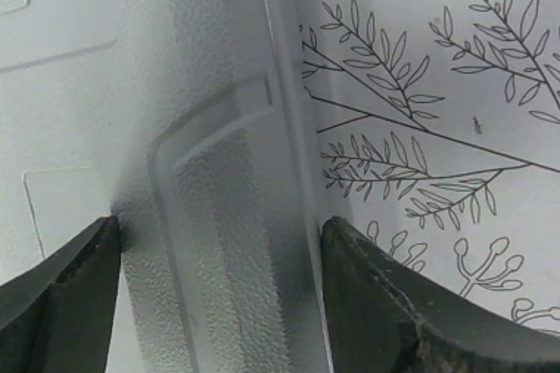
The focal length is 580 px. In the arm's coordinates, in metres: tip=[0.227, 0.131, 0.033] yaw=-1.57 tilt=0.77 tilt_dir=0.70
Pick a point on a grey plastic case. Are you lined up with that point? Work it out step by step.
Grey plastic case: at (106, 50)
Going straight down, the gripper lands at: (222, 232)
Gap right in the image: about -0.022 m
Gap up in the image: about 0.047 m
Image right, in the arm's axes = (cos(yaw), sin(yaw)) = (cos(-1.57), sin(-1.57)) = (0.001, -1.000)
Image up, in the arm's axes = (-sin(yaw), cos(yaw)) = (1.000, 0.001)
Move = gap right * image right + gap up * image up = -0.022 * (0.001, -1.000) + 0.047 * (1.000, 0.001) = (0.047, 0.022) m
Target = tip + move = (0.227, 0.131) + (0.047, 0.022) = (0.274, 0.153) m
Distance to move = sqrt(0.047^2 + 0.022^2) = 0.052 m
Lined up (within 0.02 m)? 0.052 >= 0.02, so no
